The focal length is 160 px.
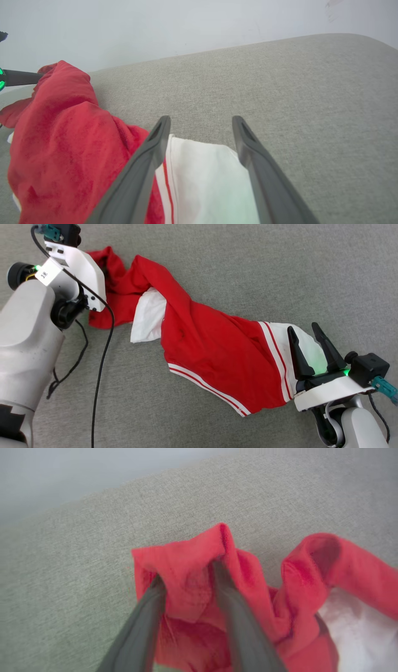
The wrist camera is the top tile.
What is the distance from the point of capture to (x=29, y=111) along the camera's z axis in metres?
0.16

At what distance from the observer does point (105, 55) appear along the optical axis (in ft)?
1.76

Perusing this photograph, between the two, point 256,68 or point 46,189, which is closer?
point 46,189

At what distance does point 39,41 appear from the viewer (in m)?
0.51

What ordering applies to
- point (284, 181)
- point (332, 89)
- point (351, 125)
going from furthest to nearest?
point (332, 89)
point (351, 125)
point (284, 181)

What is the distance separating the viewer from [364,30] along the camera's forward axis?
17.51 inches

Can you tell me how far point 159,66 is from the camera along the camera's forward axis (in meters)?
0.33

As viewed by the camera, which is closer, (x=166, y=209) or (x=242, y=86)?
(x=166, y=209)

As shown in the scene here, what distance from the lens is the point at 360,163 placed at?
125 millimetres

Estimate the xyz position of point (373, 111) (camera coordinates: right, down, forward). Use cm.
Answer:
(18.7, -0.1, 15.7)

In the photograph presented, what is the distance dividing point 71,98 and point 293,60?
1.066 ft

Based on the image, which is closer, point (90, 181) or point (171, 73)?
point (90, 181)

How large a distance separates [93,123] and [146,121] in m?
0.06

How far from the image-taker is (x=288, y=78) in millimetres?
217

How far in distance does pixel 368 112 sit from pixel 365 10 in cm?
49.1

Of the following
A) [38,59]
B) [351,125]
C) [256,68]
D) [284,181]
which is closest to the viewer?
[284,181]

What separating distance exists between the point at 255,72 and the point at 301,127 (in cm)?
11.6

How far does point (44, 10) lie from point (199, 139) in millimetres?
642

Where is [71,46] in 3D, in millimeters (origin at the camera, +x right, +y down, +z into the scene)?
(-437, -226, 516)

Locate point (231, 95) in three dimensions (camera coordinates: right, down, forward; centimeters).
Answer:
(4.4, -2.3, 21.0)

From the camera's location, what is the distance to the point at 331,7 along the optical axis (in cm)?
41.3

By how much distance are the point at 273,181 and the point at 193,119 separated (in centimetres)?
13.3

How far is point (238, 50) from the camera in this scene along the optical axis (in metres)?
0.32
